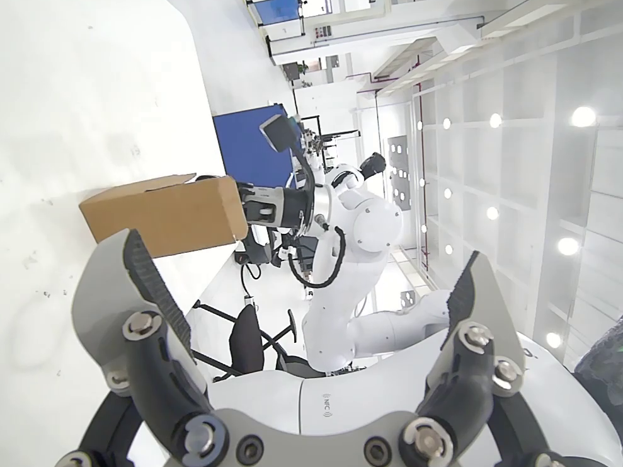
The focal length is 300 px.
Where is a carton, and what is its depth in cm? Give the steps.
Location: (164, 214)
Endpoints: (90, 230), (240, 202)
Apparent span = √((240 - 90)² + (230 - 202)²) = 153 px
True span ≈ 17.6 cm
Distance = focal length · true span / apparent span = 300 · 17.6 / 153 = 34.5 cm
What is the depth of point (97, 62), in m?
0.389
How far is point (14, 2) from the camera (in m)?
0.265
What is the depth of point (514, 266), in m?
6.126
